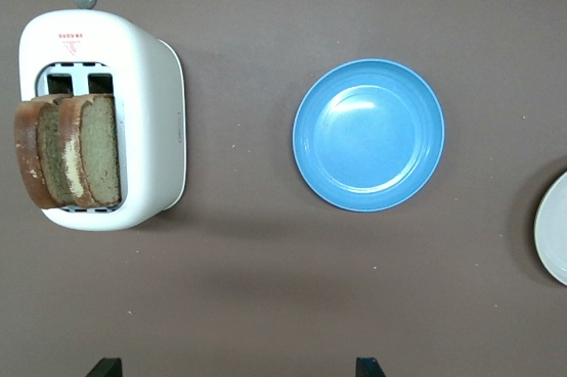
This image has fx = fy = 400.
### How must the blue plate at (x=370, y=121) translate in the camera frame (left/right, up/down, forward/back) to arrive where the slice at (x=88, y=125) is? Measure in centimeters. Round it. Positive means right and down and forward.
-30, 5, -18

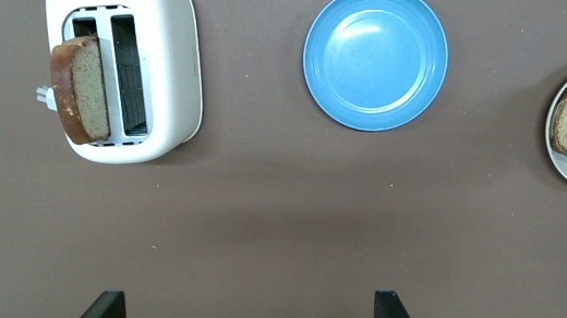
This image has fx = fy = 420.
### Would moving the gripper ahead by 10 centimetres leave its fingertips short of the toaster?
yep

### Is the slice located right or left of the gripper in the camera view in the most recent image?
left

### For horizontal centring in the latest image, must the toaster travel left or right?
right

